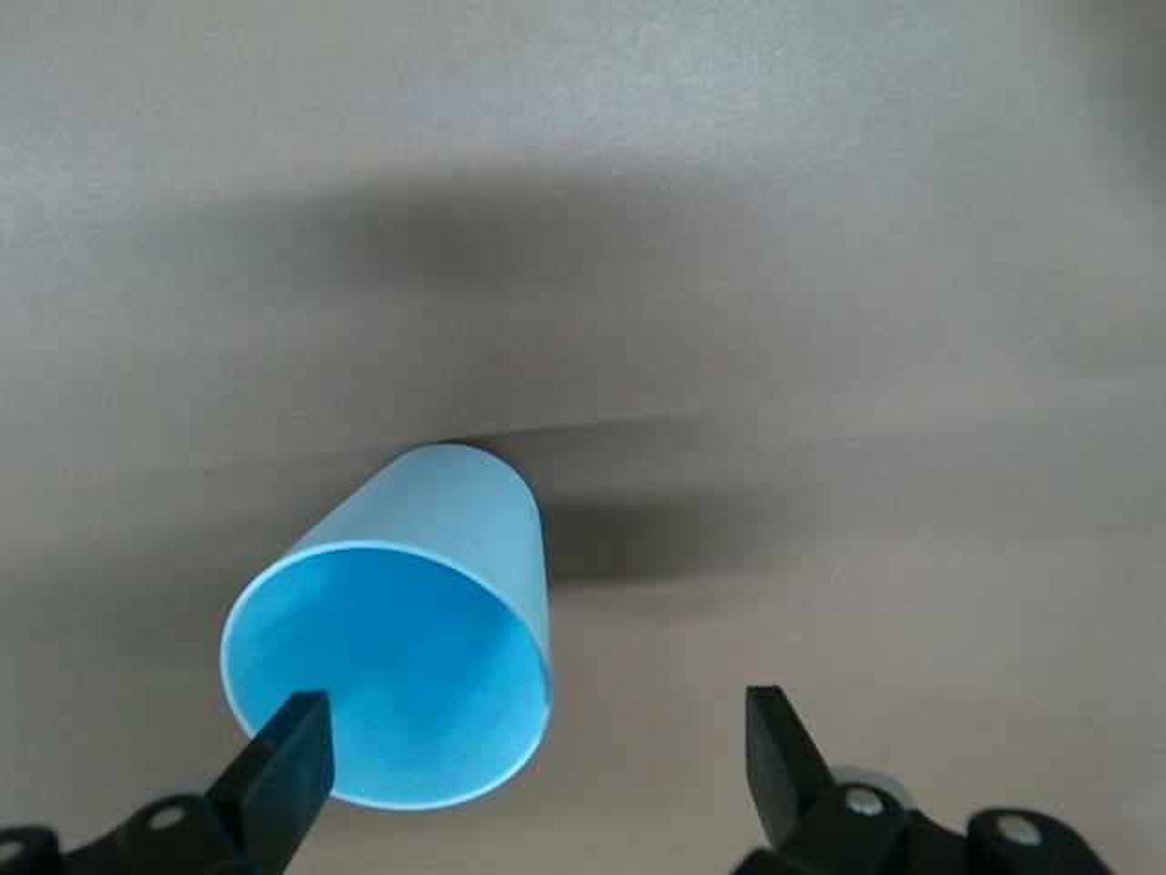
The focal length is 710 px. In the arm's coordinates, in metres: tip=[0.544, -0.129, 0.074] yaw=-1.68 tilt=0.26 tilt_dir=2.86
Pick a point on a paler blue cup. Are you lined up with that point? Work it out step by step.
Paler blue cup: pixel (419, 675)
Going straight down, the gripper lands at: (541, 697)
Offset right in the picture ≈ -0.039 m
Offset up in the picture ≈ -0.019 m (measured in the arm's xy plane; from this camera angle, the point appears above the landing spot)
Picture right, in the arm's axes = (cos(yaw), sin(yaw)) = (cos(-1.68), sin(-1.68)) = (-0.109, -0.994)
Picture up, in the arm's axes = (-sin(yaw), cos(yaw)) = (0.994, -0.109)
Move = offset right × picture right + offset up × picture up = -0.039 × (-0.109, -0.994) + (-0.019) × (0.994, -0.109) = (-0.015, 0.041) m
Target = tip + move = (0.544, -0.129) + (-0.015, 0.041) = (0.529, -0.088) m
Distance to move = √((-0.015)² + 0.041²) = 0.044 m
Lined up (within 0.02 m)? 0.044 ≥ 0.02, so no
